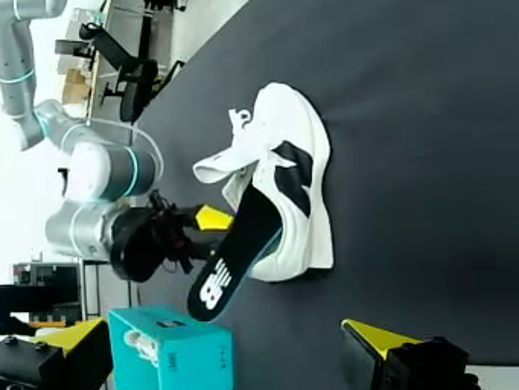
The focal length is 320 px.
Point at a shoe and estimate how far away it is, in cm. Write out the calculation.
Location: (277, 154)
Edge pixels: (238, 112), (324, 268)
Span in pixels = sqrt((324 - 238)**2 + (268 - 112)**2) = 178 px
True span ~ 24.8 cm
Distance from the camera = focal length * true span / span in pixels = 320 * 24.8 / 178 = 44.6 cm
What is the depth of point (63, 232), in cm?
50.4
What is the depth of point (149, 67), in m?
2.46
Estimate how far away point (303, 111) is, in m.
0.42
